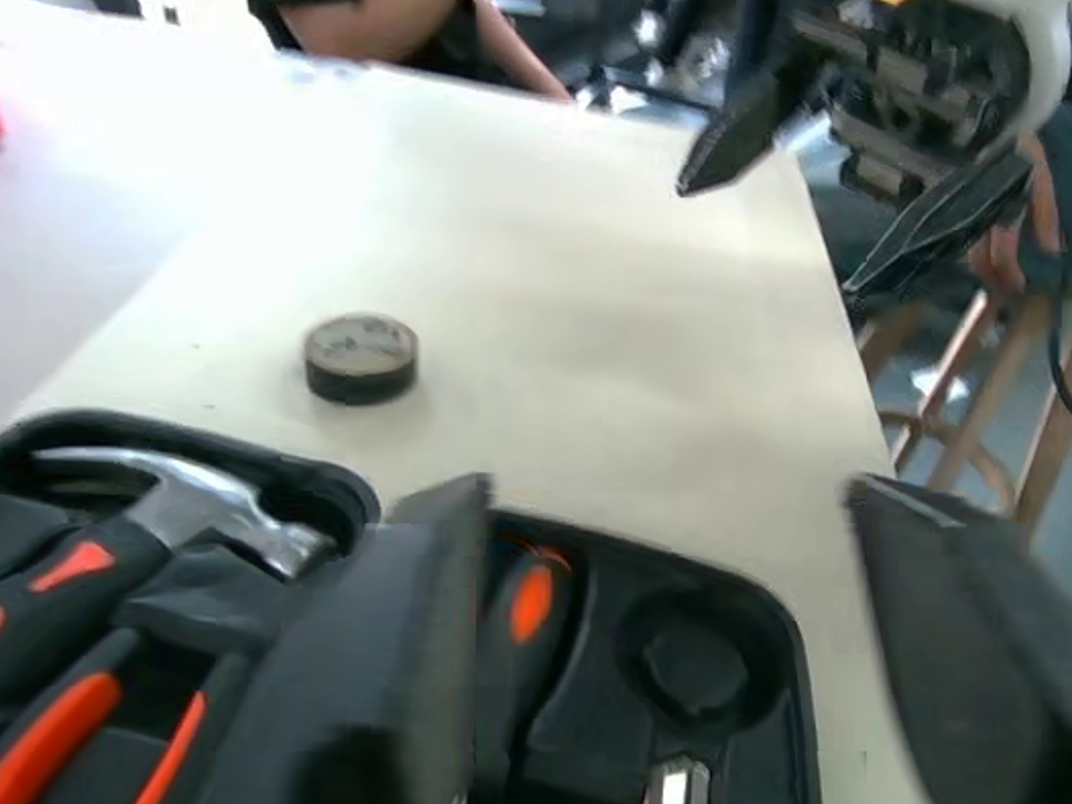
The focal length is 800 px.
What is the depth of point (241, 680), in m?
0.218
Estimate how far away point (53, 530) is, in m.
0.241
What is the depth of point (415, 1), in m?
0.941
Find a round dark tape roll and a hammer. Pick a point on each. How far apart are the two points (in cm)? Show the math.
Round dark tape roll: pixel (359, 357), depth ~ 34.4 cm
Hammer: pixel (21, 625), depth ~ 21.3 cm
Difference across the image ~ 10.3 cm
Depth difference = 34.4 - 21.3 = 13.1 cm
Straight-line distance = sqrt(difference across the image**2 + depth difference**2) = sqrt(10.3**2 + 13.1**2) = 16.7 cm
